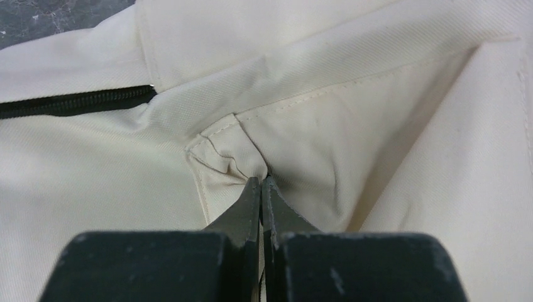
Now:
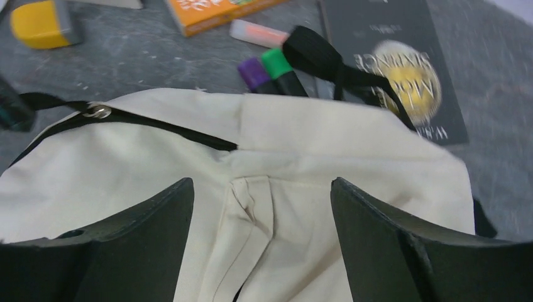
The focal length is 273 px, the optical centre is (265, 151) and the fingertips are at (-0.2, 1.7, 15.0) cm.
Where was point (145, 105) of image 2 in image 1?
out of view
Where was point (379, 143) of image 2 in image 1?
out of view
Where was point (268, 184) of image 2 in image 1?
[238, 125]
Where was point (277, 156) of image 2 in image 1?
[227, 76]
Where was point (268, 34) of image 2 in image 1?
out of view
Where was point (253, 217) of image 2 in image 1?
[243, 176]
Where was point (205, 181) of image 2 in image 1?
[147, 162]
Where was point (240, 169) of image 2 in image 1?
[183, 123]
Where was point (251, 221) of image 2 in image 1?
[242, 182]
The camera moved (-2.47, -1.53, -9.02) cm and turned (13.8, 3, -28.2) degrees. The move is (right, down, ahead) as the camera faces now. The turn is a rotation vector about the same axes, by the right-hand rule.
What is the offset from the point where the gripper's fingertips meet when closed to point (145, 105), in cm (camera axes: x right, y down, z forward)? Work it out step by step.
In image 1: out of view, so can't triangulate
Depth ≈ 21.4 cm
Right of the camera = (x - centre x) × depth / focal length = (145 - 265) × 21.4 / 273 = -9.4 cm
Down from the camera = (y - centre y) × depth / focal length = (105 - 151) × 21.4 / 273 = -3.6 cm
Offset = (right, down, depth) - fingertips = (-9.4, -3.6, 21.4) - (-0.2, 1.7, 15.0) = (-9.2, -5.3, 6.4) cm
Between the fingers? no
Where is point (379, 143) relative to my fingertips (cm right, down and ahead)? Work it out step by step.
In image 1: out of view, so can't triangulate
Depth ≈ 23.3 cm
Right of the camera ≈ 9.9 cm
Down from the camera ≈ -0.7 cm
Offset = (right, down, depth) - fingertips = (9.9, -0.7, 23.3) - (-0.2, 1.7, 15.0) = (10.1, -2.4, 8.3) cm
Between the fingers? no
